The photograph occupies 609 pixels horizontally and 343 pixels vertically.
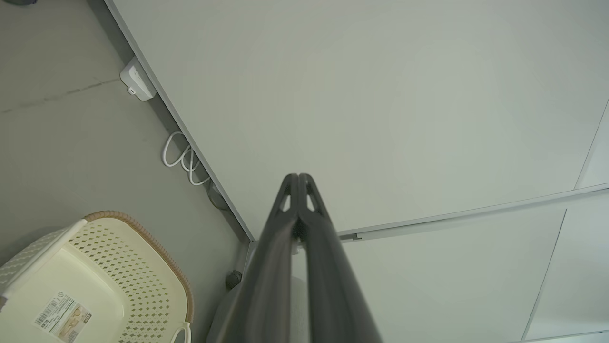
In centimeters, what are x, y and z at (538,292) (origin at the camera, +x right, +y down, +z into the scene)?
(114.1, 62.0, 105.4)

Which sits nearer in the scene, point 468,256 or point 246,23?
point 246,23

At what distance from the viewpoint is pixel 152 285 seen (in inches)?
18.22

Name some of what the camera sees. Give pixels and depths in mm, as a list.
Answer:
- basket (94, 280): 429 mm

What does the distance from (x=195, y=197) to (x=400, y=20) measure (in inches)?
30.53

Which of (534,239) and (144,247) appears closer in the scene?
(144,247)

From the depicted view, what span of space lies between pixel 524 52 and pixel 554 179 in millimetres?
471

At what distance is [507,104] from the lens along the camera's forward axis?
59.4 cm

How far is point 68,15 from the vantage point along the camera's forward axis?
0.484 metres

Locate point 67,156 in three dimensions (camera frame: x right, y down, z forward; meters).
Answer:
(-0.463, -0.017, 0.438)

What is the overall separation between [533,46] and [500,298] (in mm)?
1184

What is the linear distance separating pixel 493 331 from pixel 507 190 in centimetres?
113.0

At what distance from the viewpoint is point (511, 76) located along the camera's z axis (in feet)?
1.821

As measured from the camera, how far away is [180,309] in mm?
456

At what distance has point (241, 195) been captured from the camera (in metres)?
0.827

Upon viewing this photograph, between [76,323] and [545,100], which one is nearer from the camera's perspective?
[76,323]

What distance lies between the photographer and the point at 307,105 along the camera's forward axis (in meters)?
0.633

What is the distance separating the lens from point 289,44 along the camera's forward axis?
1.812ft
